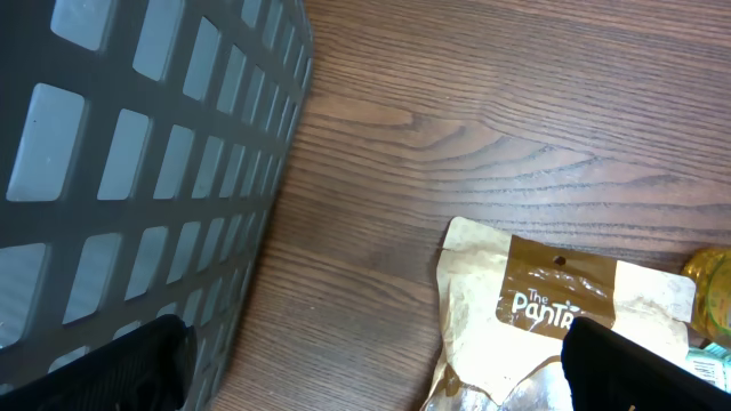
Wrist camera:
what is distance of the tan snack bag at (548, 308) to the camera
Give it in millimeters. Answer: 232 mm
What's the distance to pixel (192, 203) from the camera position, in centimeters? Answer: 15.8 cm
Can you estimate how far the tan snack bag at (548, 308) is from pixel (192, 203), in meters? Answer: 0.213 m
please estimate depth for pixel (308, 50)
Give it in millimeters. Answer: 251 mm
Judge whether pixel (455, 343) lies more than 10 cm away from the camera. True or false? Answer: True
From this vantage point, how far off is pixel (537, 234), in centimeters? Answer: 26.5 cm
